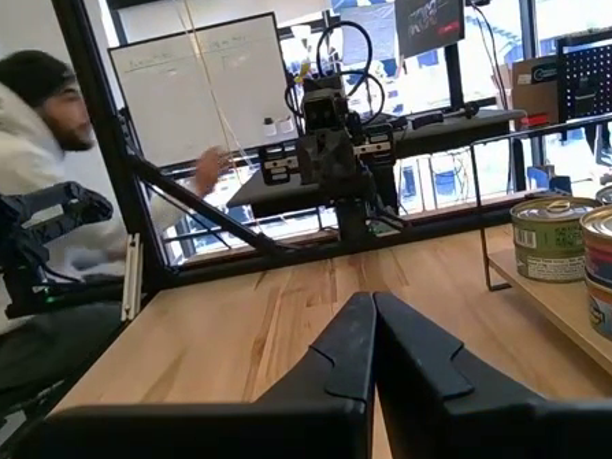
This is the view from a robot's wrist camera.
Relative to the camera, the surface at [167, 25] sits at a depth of 1953 mm.
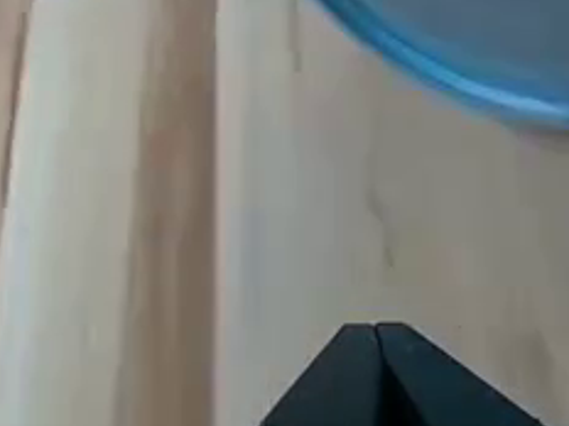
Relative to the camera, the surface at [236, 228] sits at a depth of 153 mm.
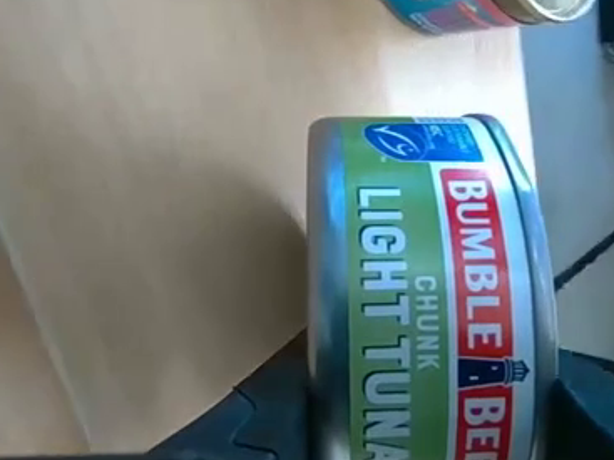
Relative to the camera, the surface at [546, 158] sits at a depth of 2114 mm.
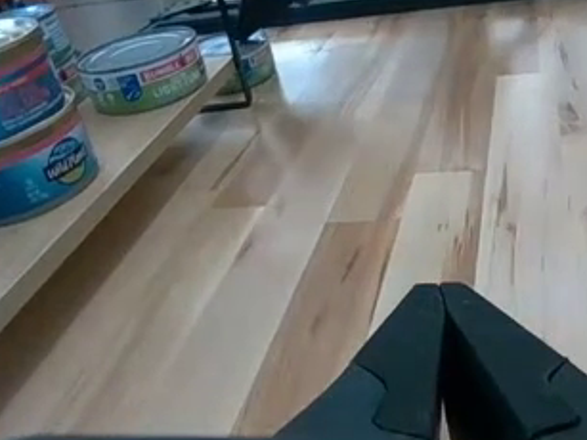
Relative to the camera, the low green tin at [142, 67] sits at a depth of 430 mm.
